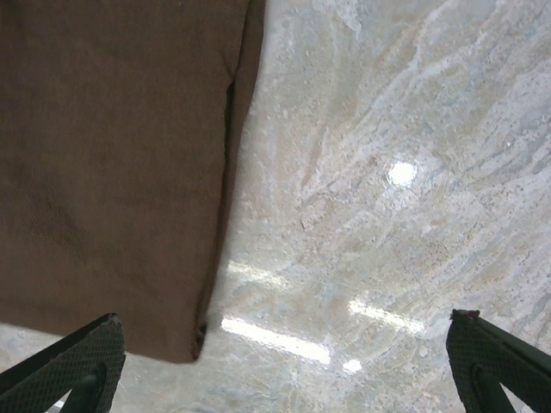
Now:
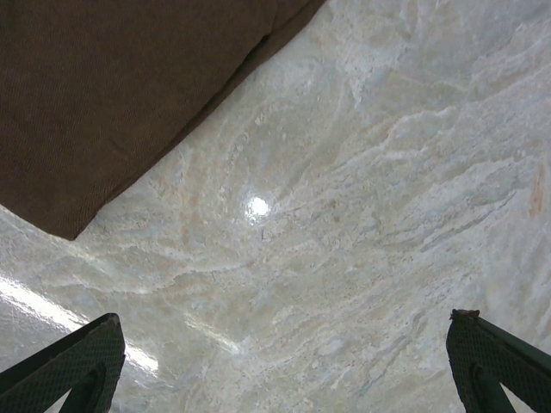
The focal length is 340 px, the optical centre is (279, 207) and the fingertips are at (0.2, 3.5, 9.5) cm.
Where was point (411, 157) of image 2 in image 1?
[463, 58]
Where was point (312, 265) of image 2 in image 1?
[373, 239]
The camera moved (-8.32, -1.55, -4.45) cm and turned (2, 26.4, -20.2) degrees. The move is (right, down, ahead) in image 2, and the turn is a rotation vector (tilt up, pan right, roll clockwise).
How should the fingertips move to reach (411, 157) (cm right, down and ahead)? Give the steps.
Same point in image 1: (463, 58)
Lens distortion: small
Without the rotation = (463, 58) rotated by (-2, -26.4, 20.2) degrees = (323, 128)
Shift in x = 323 - 411 = -88 px
Pixels from centre = 323 - 279 = 44 px
Depth = (focal length · move right - pixels from centre · move ahead) / shift = (340 · (-8.32) - 44 · (-4.45)) / (-88) = (-2828.8 - (-195.8)) / (-88) = -2633 / (-88) = 29.9 cm
Right of the camera = (x - centre x) · depth / focal length = (411 - 279) · 29.9 / 340 = 11.6 cm
Down from the camera = (y - centre y) · depth / focal length = (157 - 207) · 29.9 / 340 = -4.4 cm
Offset = (right, down, depth) - fingertips = (11.6, -4.4, 29.9) - (0.2, 3.5, 9.5) = (11.4, -7.9, 20.4) cm
If I closed now, would that point be between the fingertips? no
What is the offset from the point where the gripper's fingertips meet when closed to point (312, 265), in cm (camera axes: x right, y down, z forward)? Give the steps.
Same point in image 1: (373, 239)
Lens distortion: small
Without the rotation = (373, 239) rotated by (-2, -26.4, 20.2) degrees = (198, 253)
Shift in x = 198 - 312 = -114 px
Pixels from centre = 198 - 279 = -81 px
Depth = (focal length · move right - pixels from centre · move ahead) / shift = (340 · (-8.32) - (-81) · (-4.45)) / (-114) = (-2828.8 - 360.45) / (-114) = -3189.25 / (-114) = 28.0 cm
Right of the camera = (x - centre x) · depth / focal length = (312 - 279) · 28.0 / 340 = 2.7 cm
Down from the camera = (y - centre y) · depth / focal length = (265 - 207) · 28.0 / 340 = 4.8 cm
Offset = (right, down, depth) - fingertips = (2.7, 4.8, 28.0) - (0.2, 3.5, 9.5) = (2.5, 1.3, 18.5) cm
If I closed now, would that point be between the fingertips? no
